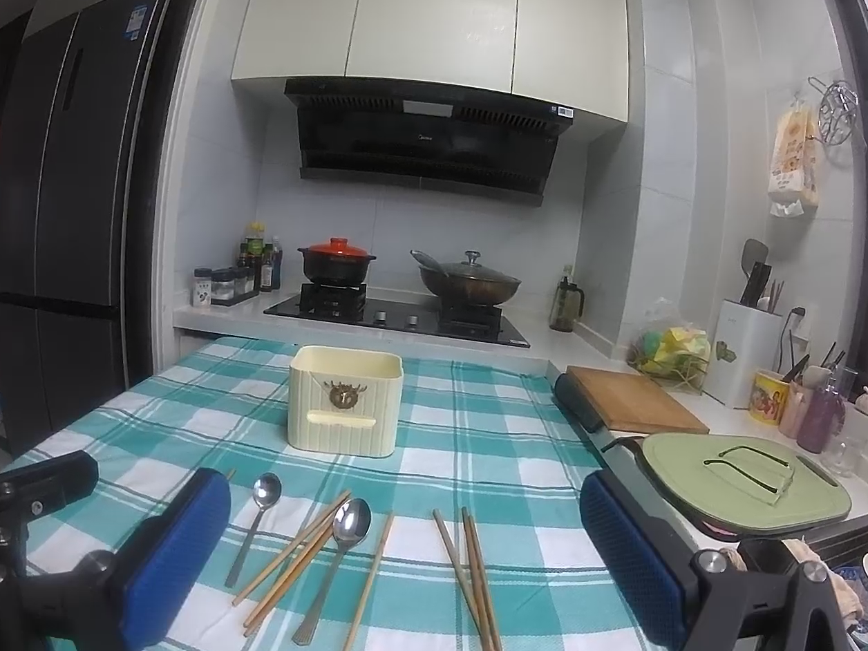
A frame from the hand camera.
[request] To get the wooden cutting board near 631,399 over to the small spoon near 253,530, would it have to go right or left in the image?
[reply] left
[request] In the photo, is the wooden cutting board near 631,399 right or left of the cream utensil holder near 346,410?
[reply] right
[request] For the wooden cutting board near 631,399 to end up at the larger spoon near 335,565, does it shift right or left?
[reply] left
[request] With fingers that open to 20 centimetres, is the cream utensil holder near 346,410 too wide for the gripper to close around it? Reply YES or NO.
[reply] NO
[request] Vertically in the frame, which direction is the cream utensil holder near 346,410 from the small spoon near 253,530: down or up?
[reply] up
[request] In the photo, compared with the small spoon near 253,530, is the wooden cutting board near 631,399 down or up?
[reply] up
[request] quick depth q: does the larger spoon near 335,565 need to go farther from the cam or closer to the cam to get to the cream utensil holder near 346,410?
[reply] farther
